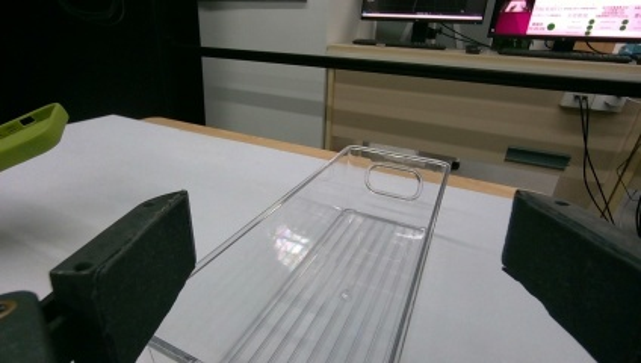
Depth to point column 393, row 55, please. No need to be exact. Don't use digits.

One hundred thirty-six centimetres.

How far away from the viewer does point column 473, row 144 sit? No need to be exact. Don't use digits.

One hundred thirty-seven centimetres.

Looking at this photo, what's the depth of point column 275, row 23? No need to be exact. Don't use digits.

One hundred fifty-one centimetres.

How far from the camera would you say point column 522, row 133 is? No need to be exact. Don't use digits.

One hundred twenty-eight centimetres.

Point column 522, row 133 from point column 275, row 23, distance? No need to be exact. Don't use digits.

One hundred sixteen centimetres.

Say which is nearer to the lens: point column 164, row 186 or point column 362, row 47.

Point column 164, row 186.

